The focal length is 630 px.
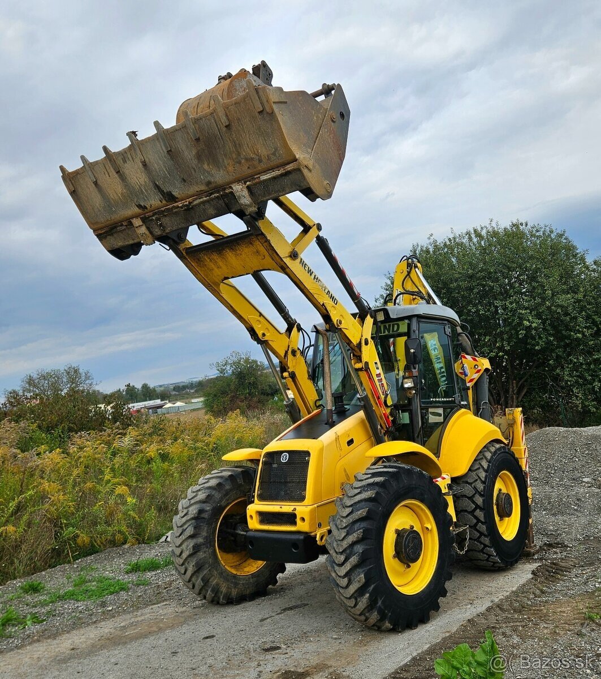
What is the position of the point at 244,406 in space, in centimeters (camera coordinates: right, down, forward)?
(-266, 318, 3009)

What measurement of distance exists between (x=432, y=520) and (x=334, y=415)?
1.36 meters

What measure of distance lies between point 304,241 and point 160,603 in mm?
3973

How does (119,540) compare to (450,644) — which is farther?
(119,540)

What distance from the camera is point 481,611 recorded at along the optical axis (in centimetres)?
523

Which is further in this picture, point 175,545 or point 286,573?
point 286,573

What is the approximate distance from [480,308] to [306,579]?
15351mm

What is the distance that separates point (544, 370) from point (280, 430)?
33.9 ft

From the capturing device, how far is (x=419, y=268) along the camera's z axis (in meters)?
8.32

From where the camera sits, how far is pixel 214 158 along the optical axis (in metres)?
4.91

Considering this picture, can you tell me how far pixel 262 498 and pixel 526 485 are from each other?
3.28 meters

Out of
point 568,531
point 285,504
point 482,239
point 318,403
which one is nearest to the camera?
point 285,504

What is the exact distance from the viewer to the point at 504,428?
7.80m

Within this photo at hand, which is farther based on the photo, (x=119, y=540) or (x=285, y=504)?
(x=119, y=540)

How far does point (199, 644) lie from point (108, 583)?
94.3 inches

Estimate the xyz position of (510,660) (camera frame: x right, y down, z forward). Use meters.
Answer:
(1.38, 2.10, 4.14)

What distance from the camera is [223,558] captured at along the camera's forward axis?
6230 millimetres

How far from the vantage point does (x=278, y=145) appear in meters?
4.71

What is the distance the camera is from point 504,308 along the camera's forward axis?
20.4m

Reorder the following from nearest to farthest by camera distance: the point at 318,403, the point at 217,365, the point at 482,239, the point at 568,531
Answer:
the point at 318,403 → the point at 568,531 → the point at 482,239 → the point at 217,365

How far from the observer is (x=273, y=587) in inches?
263

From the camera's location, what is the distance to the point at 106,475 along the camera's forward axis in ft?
32.5

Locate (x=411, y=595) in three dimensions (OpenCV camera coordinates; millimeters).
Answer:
(883, 2039, 5051)
